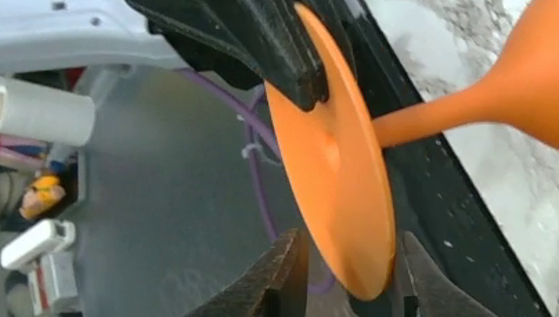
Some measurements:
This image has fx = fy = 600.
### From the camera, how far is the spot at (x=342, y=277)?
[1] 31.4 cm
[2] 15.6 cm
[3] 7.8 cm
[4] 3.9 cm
2

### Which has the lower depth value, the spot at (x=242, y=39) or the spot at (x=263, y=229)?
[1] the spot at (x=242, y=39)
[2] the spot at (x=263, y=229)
1

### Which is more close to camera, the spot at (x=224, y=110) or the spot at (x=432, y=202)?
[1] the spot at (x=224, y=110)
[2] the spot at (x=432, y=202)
2

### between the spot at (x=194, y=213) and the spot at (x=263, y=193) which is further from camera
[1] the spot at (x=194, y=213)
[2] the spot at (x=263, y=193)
1

